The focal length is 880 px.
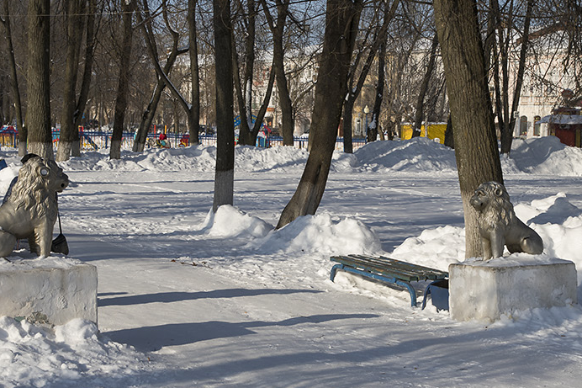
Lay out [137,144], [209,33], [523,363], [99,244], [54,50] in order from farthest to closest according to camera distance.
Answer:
[54,50]
[137,144]
[209,33]
[99,244]
[523,363]

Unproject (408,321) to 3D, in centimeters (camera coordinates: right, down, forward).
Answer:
(108, 118, 800)

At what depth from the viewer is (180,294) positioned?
28.4ft

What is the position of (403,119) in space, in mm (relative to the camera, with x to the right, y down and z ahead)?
(10255, -6804, 79727)

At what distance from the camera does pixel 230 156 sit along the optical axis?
1444 centimetres

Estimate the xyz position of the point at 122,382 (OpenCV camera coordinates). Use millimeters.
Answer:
(-1065, 1193, 5542)

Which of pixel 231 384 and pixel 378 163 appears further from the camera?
pixel 378 163

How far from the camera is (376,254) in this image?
1110 cm

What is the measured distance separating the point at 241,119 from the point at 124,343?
3041 cm

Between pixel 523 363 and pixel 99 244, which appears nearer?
pixel 523 363

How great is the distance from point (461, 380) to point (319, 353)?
44.3 inches

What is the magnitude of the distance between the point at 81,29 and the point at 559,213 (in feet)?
70.1

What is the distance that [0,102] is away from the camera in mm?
72808

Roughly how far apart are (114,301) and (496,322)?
350 cm

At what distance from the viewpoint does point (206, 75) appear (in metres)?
71.7

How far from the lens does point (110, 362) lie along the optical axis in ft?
19.3

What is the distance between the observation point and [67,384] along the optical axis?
5.43m

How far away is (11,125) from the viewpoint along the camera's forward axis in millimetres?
75684

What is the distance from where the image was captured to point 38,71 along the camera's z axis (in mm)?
17047

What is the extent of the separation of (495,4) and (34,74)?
10193 mm

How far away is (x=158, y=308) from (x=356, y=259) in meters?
2.67

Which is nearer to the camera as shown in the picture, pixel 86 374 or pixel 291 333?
pixel 86 374

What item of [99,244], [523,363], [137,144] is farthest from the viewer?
[137,144]
